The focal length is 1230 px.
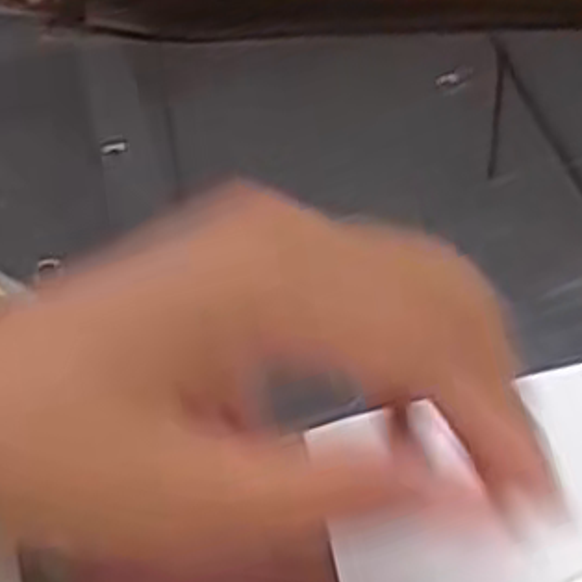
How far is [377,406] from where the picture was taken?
25.1 cm

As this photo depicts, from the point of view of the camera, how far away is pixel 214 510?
0.831 feet

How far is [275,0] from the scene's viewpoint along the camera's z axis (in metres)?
0.474

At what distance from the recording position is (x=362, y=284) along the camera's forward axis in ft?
0.806

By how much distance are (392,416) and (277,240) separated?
4.3 cm

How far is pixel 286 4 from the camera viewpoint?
1.559 feet

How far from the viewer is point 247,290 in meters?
0.247

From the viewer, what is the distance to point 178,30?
0.486m

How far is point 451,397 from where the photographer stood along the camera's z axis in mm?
253

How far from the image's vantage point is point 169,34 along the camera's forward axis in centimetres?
48.8

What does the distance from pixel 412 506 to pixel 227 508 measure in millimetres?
39

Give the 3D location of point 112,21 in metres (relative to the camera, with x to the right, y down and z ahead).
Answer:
(-0.069, -0.105, 0.485)

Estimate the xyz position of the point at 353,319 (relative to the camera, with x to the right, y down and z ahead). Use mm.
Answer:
(13, 6, 246)

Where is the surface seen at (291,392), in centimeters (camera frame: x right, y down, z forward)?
(0.0, 2.0, 24.7)
